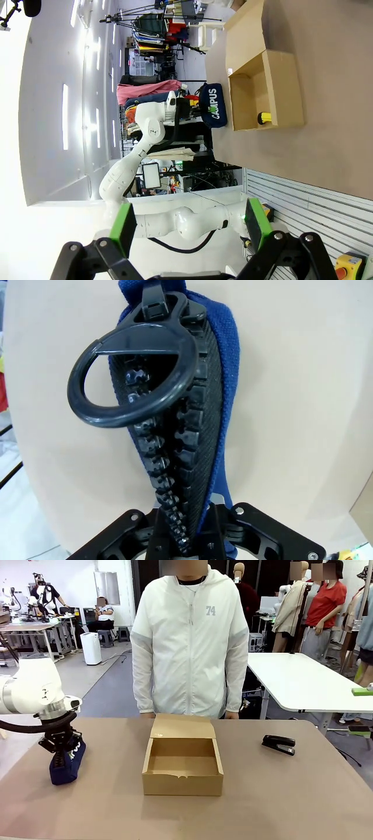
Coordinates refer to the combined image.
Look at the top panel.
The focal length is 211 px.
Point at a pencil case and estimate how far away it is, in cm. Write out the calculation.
Position in the image: (210, 105)
Edges: (209, 84), (215, 128)
Apparent size = √((215 − 209)² + (128 − 84)²) = 44 px
True size ≈ 20.4 cm
Distance = focal length × true size / apparent size = 211 × 20.4 / 44 = 97.8 cm
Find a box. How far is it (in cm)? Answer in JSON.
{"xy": [280, 87], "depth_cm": 43.3}
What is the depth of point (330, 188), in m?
0.37
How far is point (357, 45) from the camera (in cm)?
25.7
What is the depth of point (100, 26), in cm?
496.0
